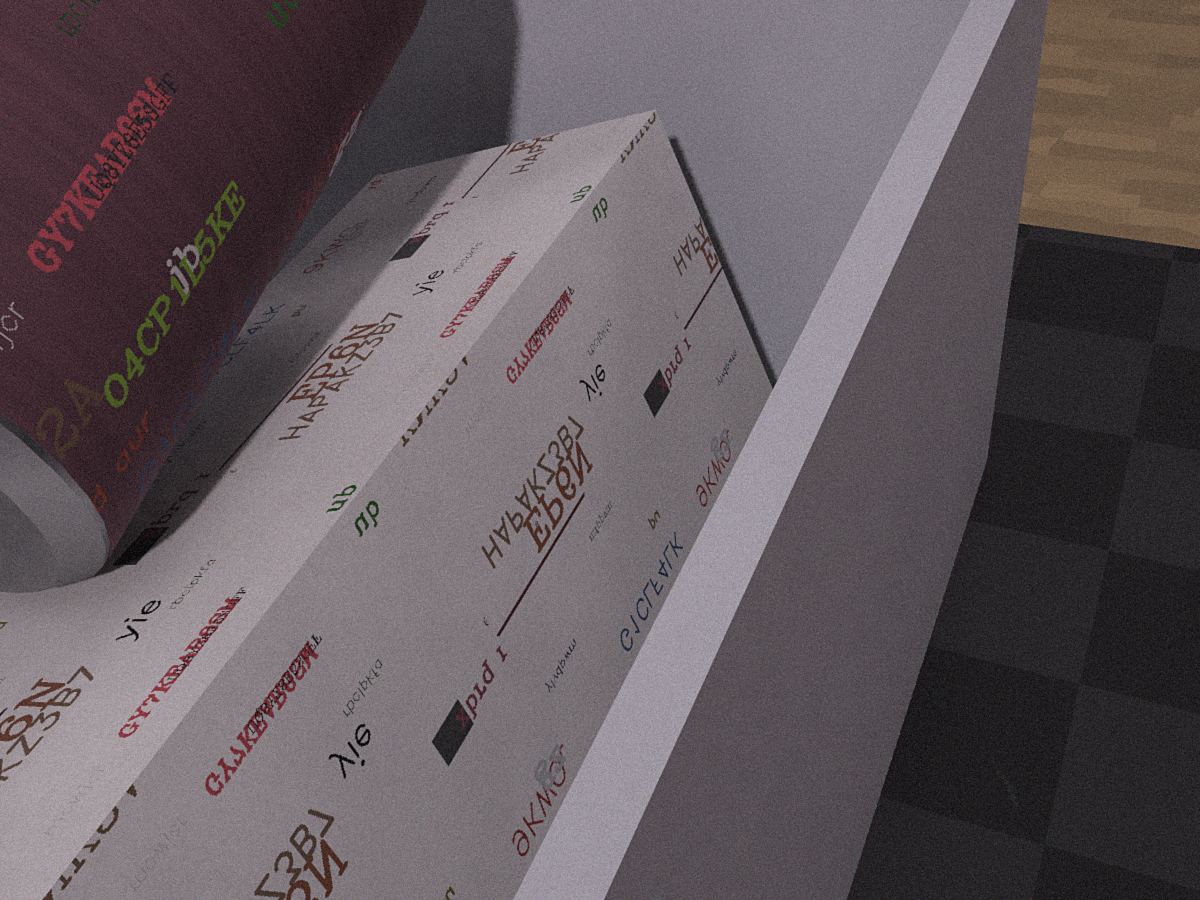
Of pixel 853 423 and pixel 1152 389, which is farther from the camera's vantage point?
pixel 1152 389

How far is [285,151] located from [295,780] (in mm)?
80

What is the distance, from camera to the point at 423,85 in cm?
28.5

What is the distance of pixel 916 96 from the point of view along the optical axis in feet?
0.799

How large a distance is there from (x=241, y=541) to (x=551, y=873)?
0.299 ft

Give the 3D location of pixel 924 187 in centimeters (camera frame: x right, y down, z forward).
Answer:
(3.7, -3.0, 15.8)

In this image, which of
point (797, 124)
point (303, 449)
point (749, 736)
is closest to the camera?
point (749, 736)

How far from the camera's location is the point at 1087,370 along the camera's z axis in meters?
0.317

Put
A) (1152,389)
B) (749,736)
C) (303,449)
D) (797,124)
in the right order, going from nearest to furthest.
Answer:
(749,736) → (303,449) → (797,124) → (1152,389)

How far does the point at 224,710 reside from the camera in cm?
15.2

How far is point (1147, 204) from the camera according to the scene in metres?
1.457

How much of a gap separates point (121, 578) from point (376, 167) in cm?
14.9

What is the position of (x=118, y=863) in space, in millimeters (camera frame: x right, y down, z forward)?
(-49, 42, 140)

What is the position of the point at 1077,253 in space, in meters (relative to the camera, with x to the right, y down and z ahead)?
(0.122, -0.050, 0.352)

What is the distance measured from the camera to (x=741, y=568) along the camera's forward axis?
11.6cm

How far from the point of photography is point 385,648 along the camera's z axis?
0.175m

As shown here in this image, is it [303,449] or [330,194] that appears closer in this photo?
[303,449]

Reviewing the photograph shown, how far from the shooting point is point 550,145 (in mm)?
248

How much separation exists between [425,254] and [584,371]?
36mm

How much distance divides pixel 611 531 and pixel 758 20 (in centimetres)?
9.7

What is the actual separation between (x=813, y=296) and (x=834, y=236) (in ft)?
0.051

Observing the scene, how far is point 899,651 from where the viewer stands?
0.726 ft

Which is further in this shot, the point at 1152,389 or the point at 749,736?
the point at 1152,389
